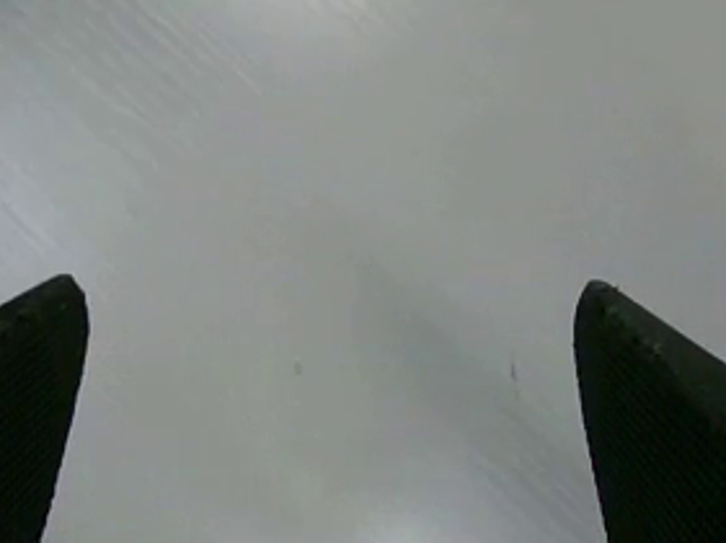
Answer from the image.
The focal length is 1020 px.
Query: Could you work out the distance between the spot at column 419, row 381 and the spot at column 213, row 27, in cm?
Result: Best guess: 14 cm.
Query: Next, the distance between the spot at column 350, row 94 and the spot at column 722, row 102. Answer in cm.
Result: Somewhere around 12 cm.
Query: How far does the spot at column 722, row 102 lie from the point of view of this shot, in cm?
Result: Roughly 32 cm.
Query: What distance is the spot at column 267, row 277 from the camera at, in cm?
Result: Around 34 cm.
